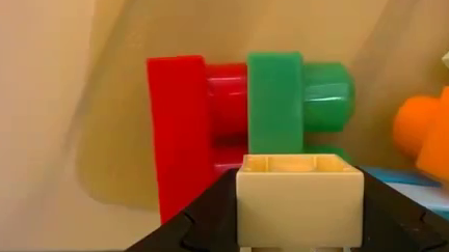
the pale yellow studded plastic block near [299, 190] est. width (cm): 3.2
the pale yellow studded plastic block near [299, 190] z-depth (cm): 8.5
